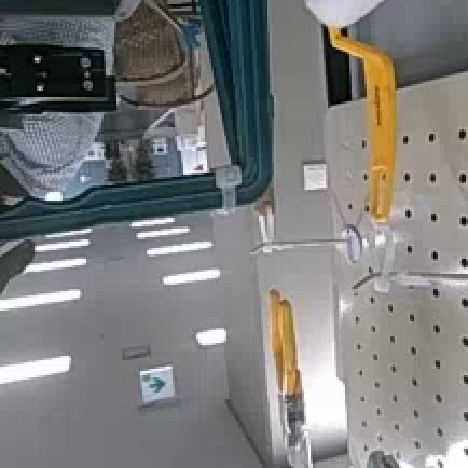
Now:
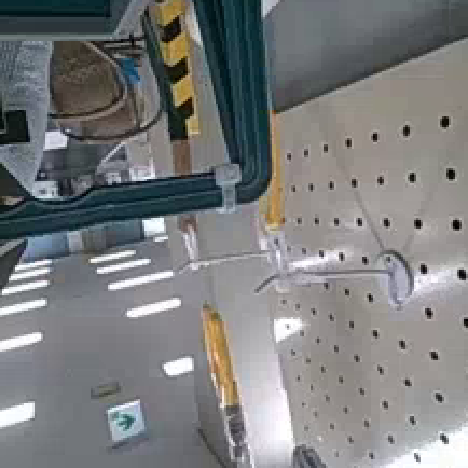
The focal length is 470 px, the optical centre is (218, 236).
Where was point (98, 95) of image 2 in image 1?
[157, 61]
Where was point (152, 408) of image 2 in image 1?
[183, 375]
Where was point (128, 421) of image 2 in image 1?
[159, 384]
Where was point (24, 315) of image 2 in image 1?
[64, 272]
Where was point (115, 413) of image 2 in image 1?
[147, 375]
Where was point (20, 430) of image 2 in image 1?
[56, 381]
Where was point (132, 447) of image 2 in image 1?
[161, 409]
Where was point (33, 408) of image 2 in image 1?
[69, 362]
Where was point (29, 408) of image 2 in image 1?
[65, 362]
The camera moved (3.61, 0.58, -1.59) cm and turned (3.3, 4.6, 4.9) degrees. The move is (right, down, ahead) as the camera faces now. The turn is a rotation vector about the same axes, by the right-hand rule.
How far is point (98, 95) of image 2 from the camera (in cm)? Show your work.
In image 1: (157, 61)
Lens distortion: small
Without the rotation = (157, 61) rotated by (-3.3, -4.6, -4.9) degrees = (106, 96)
Disparity in x = 106 - 98 = 8 px, too small to triangulate
Depth by eye ~ 168.4 cm
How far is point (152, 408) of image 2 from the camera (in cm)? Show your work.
In image 1: (183, 375)
Lens distortion: small
Without the rotation = (183, 375) rotated by (-3.3, -4.6, -4.9) degrees = (157, 410)
Disparity in x = 157 - 152 = 5 px, too small to triangulate
Depth by eye ~ 327.6 cm
